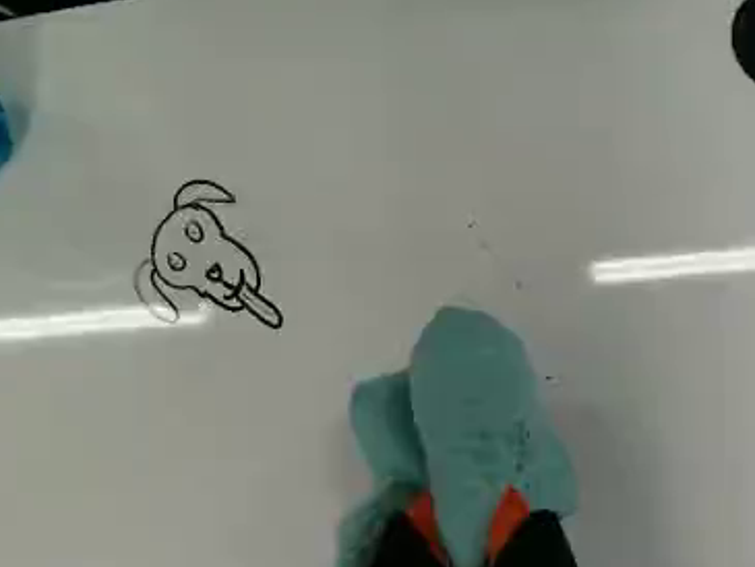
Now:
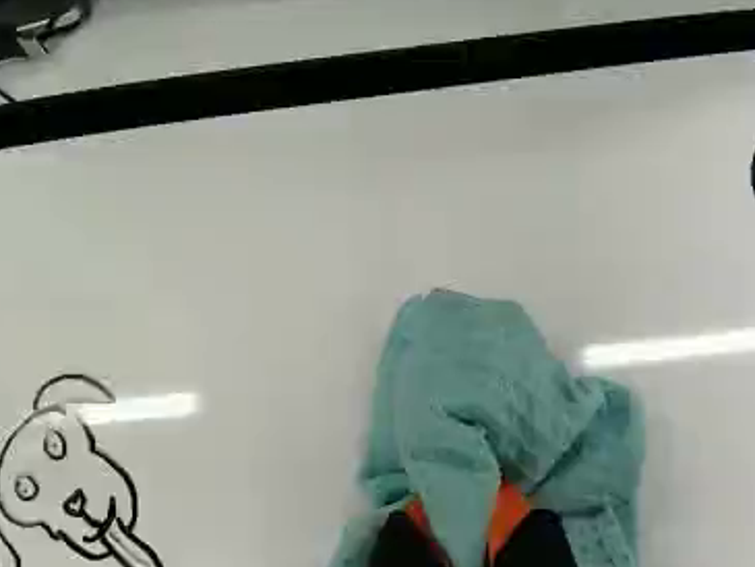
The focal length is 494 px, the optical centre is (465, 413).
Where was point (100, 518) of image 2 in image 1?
[234, 283]
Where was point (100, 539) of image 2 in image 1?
[235, 297]
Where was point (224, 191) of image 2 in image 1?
[305, 36]
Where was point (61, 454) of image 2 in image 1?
[199, 238]
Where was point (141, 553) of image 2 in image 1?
[266, 307]
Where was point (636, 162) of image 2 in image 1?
[636, 18]
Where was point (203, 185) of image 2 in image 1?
[288, 31]
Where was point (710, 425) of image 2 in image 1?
[677, 225]
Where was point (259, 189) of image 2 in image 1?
[333, 35]
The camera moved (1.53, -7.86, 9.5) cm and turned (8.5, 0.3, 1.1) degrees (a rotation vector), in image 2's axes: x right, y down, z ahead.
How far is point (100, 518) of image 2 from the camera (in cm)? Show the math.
Match in image 1: (234, 283)
Lens distortion: small
Corrected for the turn = (234, 283) rotated by (-8.5, -0.3, -1.1) degrees = (235, 363)
Parallax in y = 363 − 518 = -155 px
Pixels from centre = 363 − 413 = -50 px
Depth = (focal length × move down − pixels from centre × move ahead) ÷ parallax = (494 × (-7.86) − (-50) × 9.5) ÷ (-155) = (-3882.84 − (-475)) ÷ (-155) = -3407.84 ÷ (-155) = 22.0 cm
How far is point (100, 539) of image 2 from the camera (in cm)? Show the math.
Match in image 1: (235, 297)
Lens distortion: small
Corrected for the turn = (235, 297) rotated by (-8.5, -0.3, -1.1) degrees = (236, 376)
Parallax in y = 376 − 539 = -163 px
Pixels from centre = 376 − 413 = -37 px
Depth = (focal length × move down − pixels from centre × move ahead) ÷ parallax = (494 × (-7.86) − (-37) × 9.5) ÷ (-163) = (-3882.84 − (-351.5)) ÷ (-163) = -3531.34 ÷ (-163) = 21.7 cm
